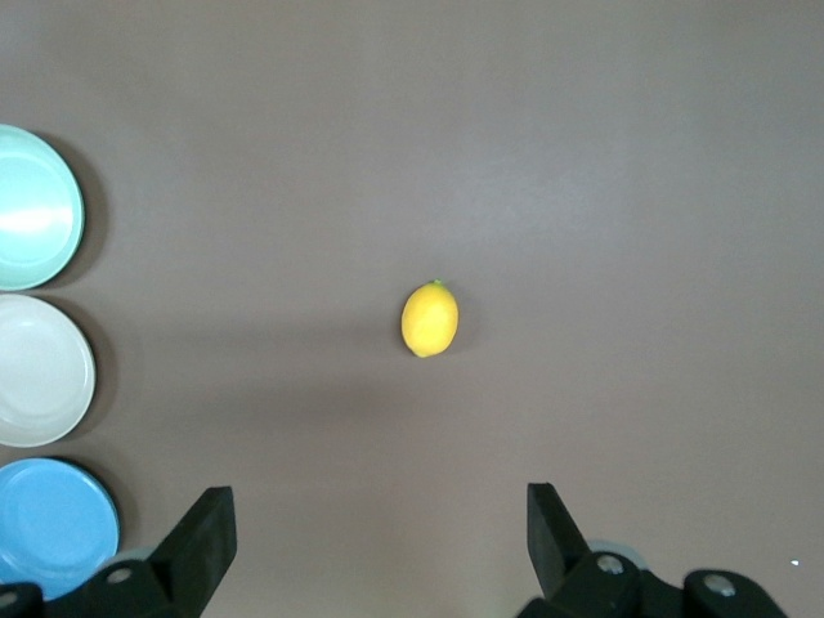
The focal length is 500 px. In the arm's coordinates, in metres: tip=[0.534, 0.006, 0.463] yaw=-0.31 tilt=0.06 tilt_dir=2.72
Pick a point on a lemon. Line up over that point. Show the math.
Lemon: pixel (430, 312)
Going straight down, the gripper lands at: (424, 324)
Error right in the image ~ 0.007 m
Error up in the image ~ 0.014 m
Image right, in the arm's axes = (cos(yaw), sin(yaw)) = (cos(-0.31), sin(-0.31)) = (0.952, -0.305)
Image up, in the arm's axes = (-sin(yaw), cos(yaw)) = (0.305, 0.952)
Move = error right * image right + error up * image up = 0.007 * (0.952, -0.305) + 0.014 * (0.305, 0.952) = (0.011, 0.011) m
New position = tip + move = (0.534, 0.006) + (0.011, 0.011) = (0.545, 0.017) m
Length of the move = sqrt(0.011**2 + 0.011**2) = 0.016 m
Lined up before the move (within 0.02 m)? 0.016 < 0.02, so yes
